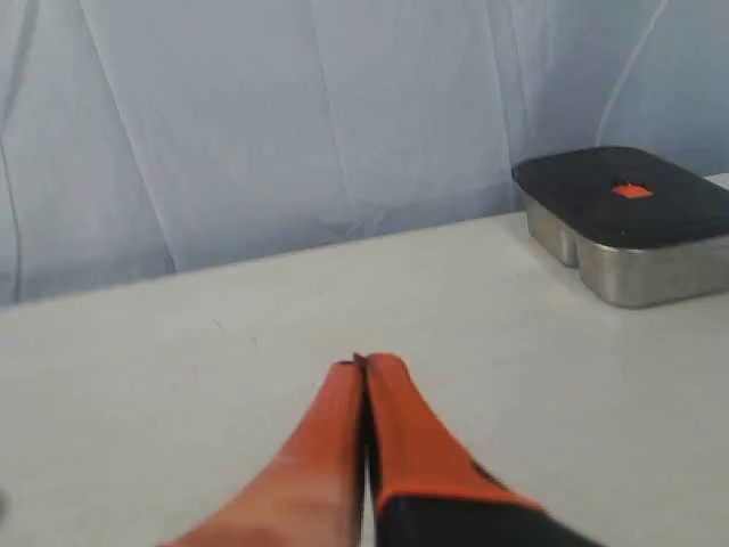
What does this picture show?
A silver metal container with a black lid sits on a pale table, with orange gripper fingers in the foreground.
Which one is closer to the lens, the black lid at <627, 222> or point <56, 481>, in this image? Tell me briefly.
Closer: point <56, 481>
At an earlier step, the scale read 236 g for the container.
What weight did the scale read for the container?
The scale read 236 g.
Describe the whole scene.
A pale, mostly empty tabletop runs back to a light grey-white sheet hanging behind it. At the right, partly cut off by the edge of the photo, is a shiny metal container with a black lid that has a small orange-red patch on it. Orange and black gripper fingers reach in from the bottom, close together.
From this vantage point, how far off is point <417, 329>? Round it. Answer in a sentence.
It's 52 cm away.
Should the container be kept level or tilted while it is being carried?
Level
